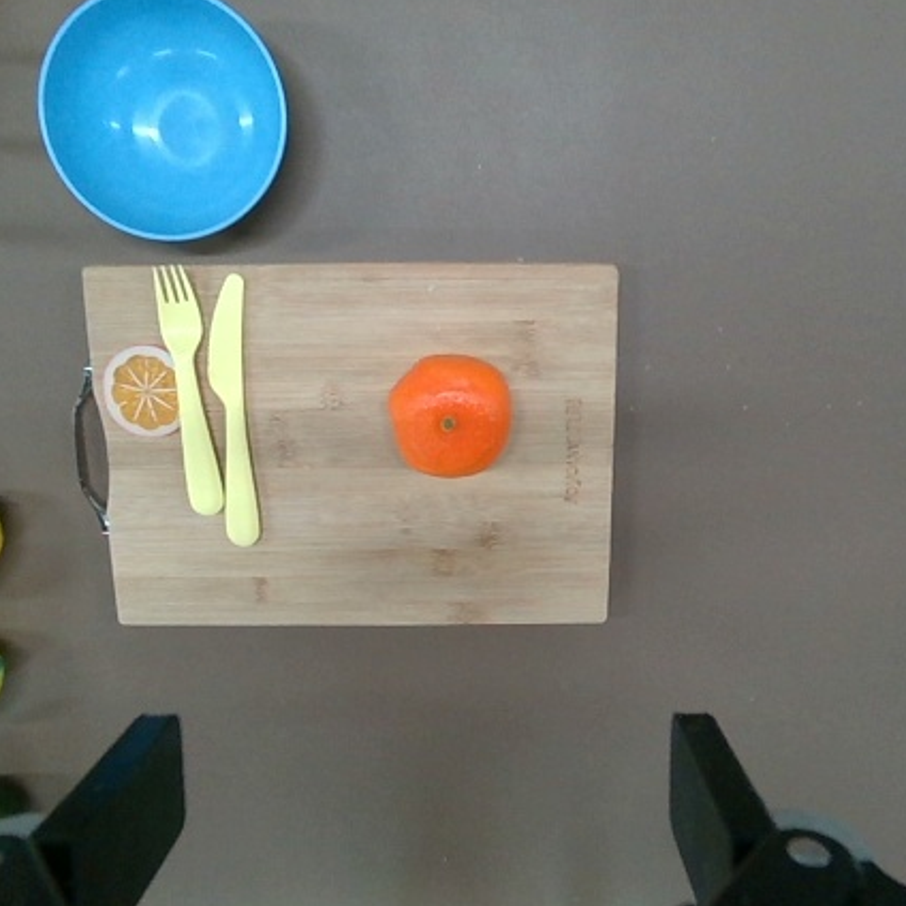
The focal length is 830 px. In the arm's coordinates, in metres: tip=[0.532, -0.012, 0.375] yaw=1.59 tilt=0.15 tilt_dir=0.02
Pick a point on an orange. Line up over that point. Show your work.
Orange: at (454, 404)
Going straight down, the gripper lands at: (462, 398)
Offset right in the picture ≈ -0.005 m
Offset up in the picture ≈ -0.003 m
Picture right, in the arm's axes = (cos(yaw), sin(yaw)) = (cos(1.59), sin(1.59)) = (-0.019, 1.000)
Picture up, in the arm's axes = (-sin(yaw), cos(yaw)) = (-1.000, -0.019)
Move = offset right * picture right + offset up * picture up = -0.005 * (-0.019, 1.000) + (-0.003) * (-1.000, -0.019) = (0.003, -0.005) m
New position = tip + move = (0.532, -0.012) + (0.003, -0.005) = (0.535, -0.017) m
Length of the move = sqrt(0.003^2 + (-0.005)^2) = 0.006 m
Lined up before moving (within 0.02 m)? 0.006 < 0.02, so yes
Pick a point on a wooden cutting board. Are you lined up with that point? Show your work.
Wooden cutting board: at (372, 539)
Going straight down, the gripper lands at: (462, 398)
Offset right in the picture ≈ -0.062 m
Offset up in the picture ≈ -0.105 m
Picture right, in the arm's axes = (cos(yaw), sin(yaw)) = (cos(1.59), sin(1.59)) = (-0.019, 1.000)
Picture up, in the arm's axes = (-sin(yaw), cos(yaw)) = (-1.000, -0.019)
Move = offset right * picture right + offset up * picture up = -0.062 * (-0.019, 1.000) + (-0.105) * (-1.000, -0.019) = (0.106, -0.060) m
New position = tip + move = (0.532, -0.012) + (0.106, -0.060) = (0.638, -0.072) m
Length of the move = sqrt(0.106^2 + (-0.060)^2) = 0.122 m
Lined up (within 0.02 m)? 0.122 >= 0.02, so no
